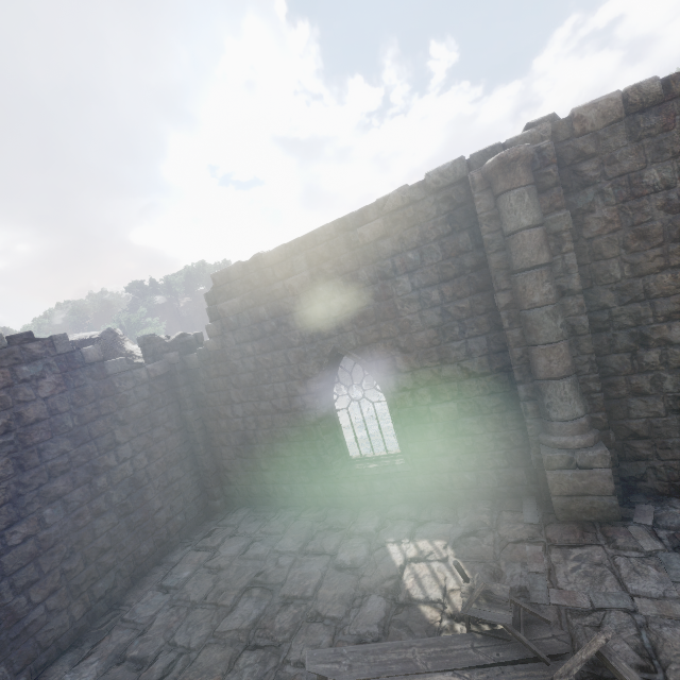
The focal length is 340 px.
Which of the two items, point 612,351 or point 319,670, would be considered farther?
point 612,351

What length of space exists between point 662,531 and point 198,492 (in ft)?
35.0

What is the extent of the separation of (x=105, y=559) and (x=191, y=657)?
338 centimetres

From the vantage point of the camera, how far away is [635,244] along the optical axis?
5613mm

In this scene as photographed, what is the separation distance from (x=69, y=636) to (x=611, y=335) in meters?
12.0

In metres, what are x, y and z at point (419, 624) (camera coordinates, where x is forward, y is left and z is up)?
(5.28, -1.23, -4.41)

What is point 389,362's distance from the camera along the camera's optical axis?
7652 mm

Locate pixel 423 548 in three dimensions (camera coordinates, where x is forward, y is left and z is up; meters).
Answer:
(6.73, -1.65, -4.13)

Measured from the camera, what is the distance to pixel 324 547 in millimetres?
7691

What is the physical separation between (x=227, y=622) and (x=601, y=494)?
7.18 meters

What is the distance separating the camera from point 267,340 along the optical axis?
8.81m

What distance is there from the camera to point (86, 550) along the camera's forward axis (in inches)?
295

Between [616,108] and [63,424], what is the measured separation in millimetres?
11988

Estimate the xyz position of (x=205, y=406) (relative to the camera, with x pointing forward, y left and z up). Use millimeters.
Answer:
(10227, 4043, -1997)

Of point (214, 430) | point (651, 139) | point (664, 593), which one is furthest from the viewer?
point (214, 430)

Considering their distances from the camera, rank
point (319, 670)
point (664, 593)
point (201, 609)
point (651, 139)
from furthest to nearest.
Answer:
point (201, 609), point (651, 139), point (664, 593), point (319, 670)

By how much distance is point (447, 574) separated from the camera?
599 centimetres

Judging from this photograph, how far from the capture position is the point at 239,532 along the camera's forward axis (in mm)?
9086

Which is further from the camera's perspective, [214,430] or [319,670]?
[214,430]

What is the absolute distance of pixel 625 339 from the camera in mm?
5934

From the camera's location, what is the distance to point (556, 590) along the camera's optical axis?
5090 millimetres

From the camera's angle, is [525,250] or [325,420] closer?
[525,250]

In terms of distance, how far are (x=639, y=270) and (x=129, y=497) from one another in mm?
11760
